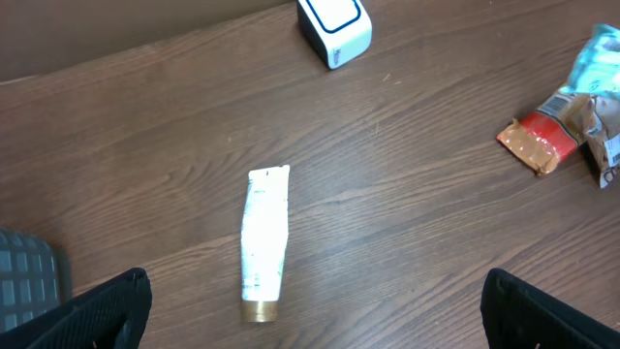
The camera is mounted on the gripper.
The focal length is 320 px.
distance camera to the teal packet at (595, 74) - 36.6 cm
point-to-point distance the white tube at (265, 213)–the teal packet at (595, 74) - 44.2 cm
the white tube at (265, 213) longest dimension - 21.4 cm
